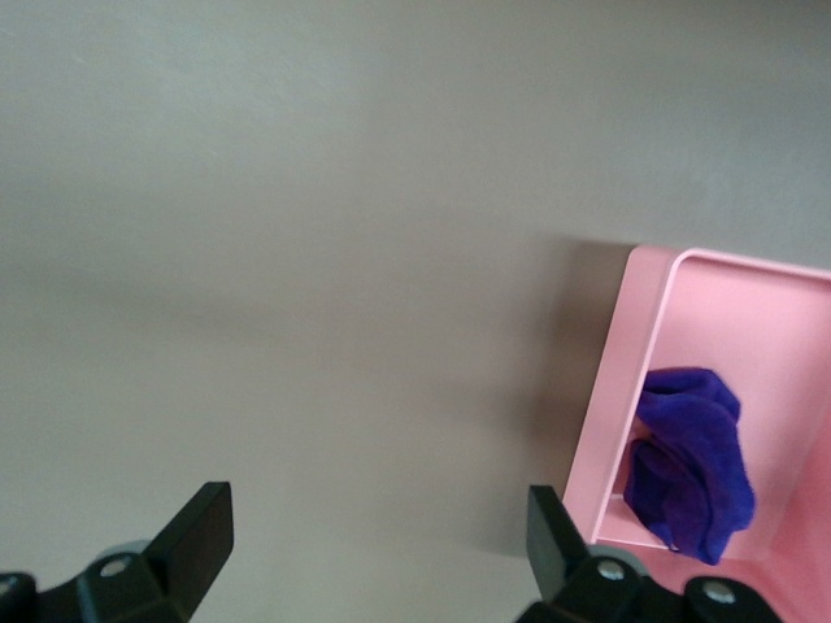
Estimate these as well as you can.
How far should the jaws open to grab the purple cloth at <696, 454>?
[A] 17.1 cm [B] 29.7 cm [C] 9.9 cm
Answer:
C
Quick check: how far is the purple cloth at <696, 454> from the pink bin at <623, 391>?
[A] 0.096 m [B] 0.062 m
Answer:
A
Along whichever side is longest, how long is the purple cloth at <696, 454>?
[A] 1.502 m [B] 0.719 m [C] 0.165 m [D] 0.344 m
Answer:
C
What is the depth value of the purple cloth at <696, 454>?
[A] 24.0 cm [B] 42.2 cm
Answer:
B
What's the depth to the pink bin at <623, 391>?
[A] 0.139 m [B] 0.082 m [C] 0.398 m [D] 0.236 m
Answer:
C
